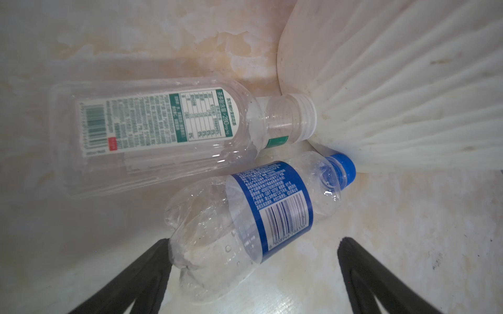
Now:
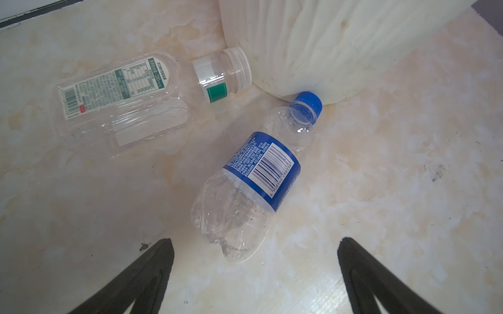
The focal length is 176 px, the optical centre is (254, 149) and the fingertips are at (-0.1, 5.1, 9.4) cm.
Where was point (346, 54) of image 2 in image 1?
[435, 162]
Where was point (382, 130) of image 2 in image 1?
[402, 209]
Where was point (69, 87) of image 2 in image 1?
[95, 102]
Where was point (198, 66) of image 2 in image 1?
[266, 107]
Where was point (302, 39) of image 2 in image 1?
[406, 135]
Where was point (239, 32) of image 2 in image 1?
[319, 85]
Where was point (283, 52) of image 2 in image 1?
[369, 132]
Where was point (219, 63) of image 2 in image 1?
[288, 110]
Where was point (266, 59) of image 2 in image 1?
[339, 125]
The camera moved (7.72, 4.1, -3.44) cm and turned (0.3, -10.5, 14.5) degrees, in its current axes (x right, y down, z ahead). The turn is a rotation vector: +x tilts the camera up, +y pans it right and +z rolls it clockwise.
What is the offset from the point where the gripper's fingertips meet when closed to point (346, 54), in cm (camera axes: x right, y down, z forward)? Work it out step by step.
Same point in image 1: (435, 162)
Lens distortion: small
With the camera's turn undone = (435, 162) rotated by (-0.3, 10.5, -14.5) degrees = (514, 104)
Parallax in x = 514 - 346 = 168 px
Pixels from centre = 514 - 254 = 260 px
Depth = (focal length * move right - pixels from centre * move ahead) / parallax = (176 * 7.72 - 260 * (-3.44)) / 168 = (1358.72 - (-894.4)) / 168 = 2253.12 / 168 = 13.4 cm
Right of the camera ≈ 7.0 cm
Down from the camera ≈ -6.8 cm
Offset = (right, down, depth) - fingertips = (7.0, -6.8, 13.4) - (-0.1, 5.1, 9.4) = (7.1, -11.9, 4.0) cm
Between the fingers? no
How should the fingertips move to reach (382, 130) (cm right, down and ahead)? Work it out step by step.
Same point in image 1: (402, 209)
Lens distortion: small
With the camera's turn undone = (402, 209) rotated by (-0.3, 10.5, -14.5) degrees = (482, 171)
Parallax in x = 482 - 382 = 100 px
Pixels from centre = 482 - 254 = 228 px
Depth = (focal length * move right - pixels from centre * move ahead) / parallax = (176 * 7.72 - 228 * (-3.44)) / 100 = (1358.72 - (-784.32)) / 100 = 2143.04 / 100 = 21.4 cm
Right of the camera ≈ 15.7 cm
Down from the camera ≈ -2.2 cm
Offset = (right, down, depth) - fingertips = (15.7, -2.2, 21.4) - (-0.1, 5.1, 9.4) = (15.8, -7.3, 12.0) cm
Between the fingers? no
